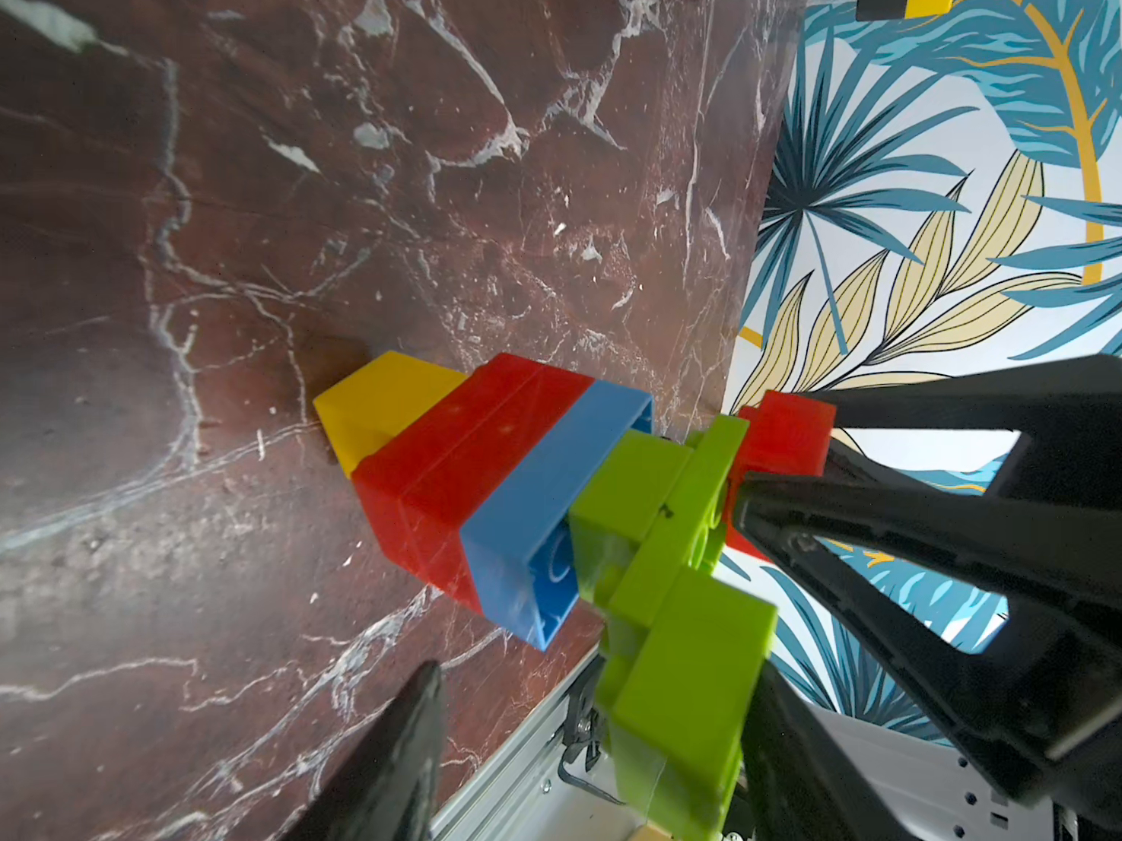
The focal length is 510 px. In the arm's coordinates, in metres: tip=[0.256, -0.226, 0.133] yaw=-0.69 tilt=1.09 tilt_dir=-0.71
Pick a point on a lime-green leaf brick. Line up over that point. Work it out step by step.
Lime-green leaf brick: at (685, 671)
Going straight down, the gripper lands at: (593, 680)
Offset right in the picture ≈ 0.004 m
Offset up in the picture ≈ 0.008 m
Picture right, in the arm's axes = (cos(yaw), sin(yaw)) = (cos(-0.69), sin(-0.69)) = (0.771, -0.637)
Picture up, in the arm's axes = (-sin(yaw), cos(yaw)) = (0.637, 0.771)
Move = offset right × picture right + offset up × picture up = 0.004 × (0.771, -0.637) + 0.008 × (0.637, 0.771) = (0.008, 0.004) m
Target = tip + move = (0.256, -0.226) + (0.008, 0.004) = (0.264, -0.222) m
Length of the move = √(0.008² + 0.004²) = 0.009 m
Already lined up (within 0.02 m)? 0.009 < 0.02, so yes
